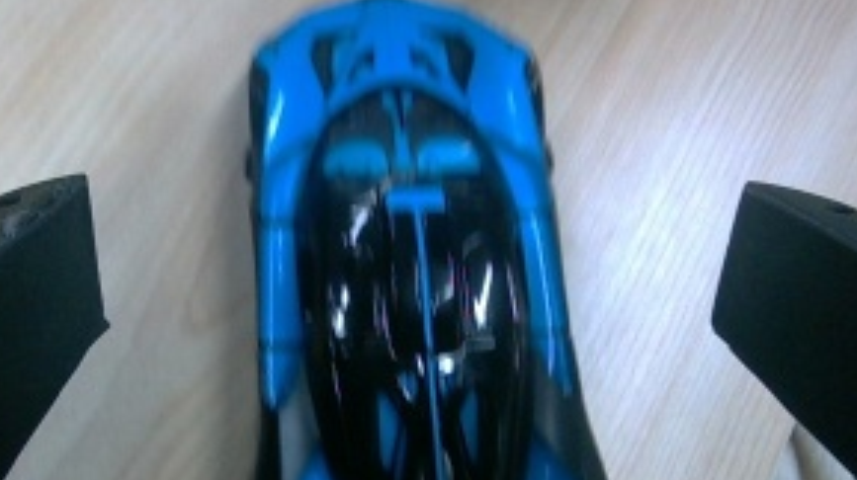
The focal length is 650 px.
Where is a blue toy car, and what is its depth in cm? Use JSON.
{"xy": [428, 434], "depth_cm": 11.4}
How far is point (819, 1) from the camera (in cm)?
18.7
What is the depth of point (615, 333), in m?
0.152
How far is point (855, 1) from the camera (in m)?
0.188
